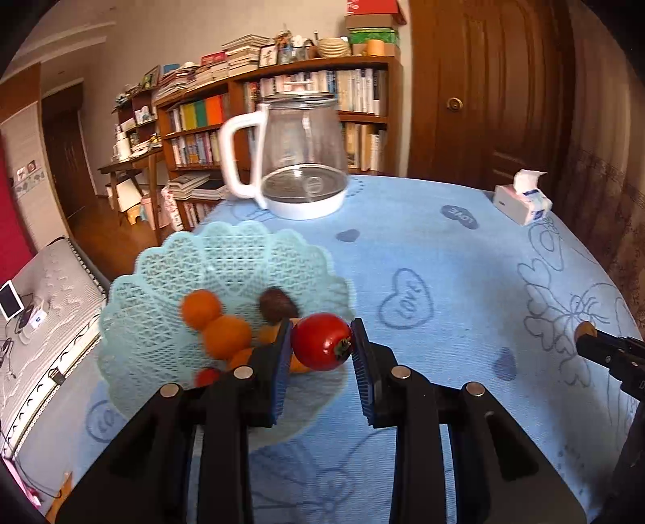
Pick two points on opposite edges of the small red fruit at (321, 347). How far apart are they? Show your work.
Actual span ≈ 2.7 cm
Opposite edges: (321, 312), (321, 370)
Span in the image = 370 − 312 = 58 px
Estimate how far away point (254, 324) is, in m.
0.218
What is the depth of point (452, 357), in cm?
18.8
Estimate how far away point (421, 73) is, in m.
0.813
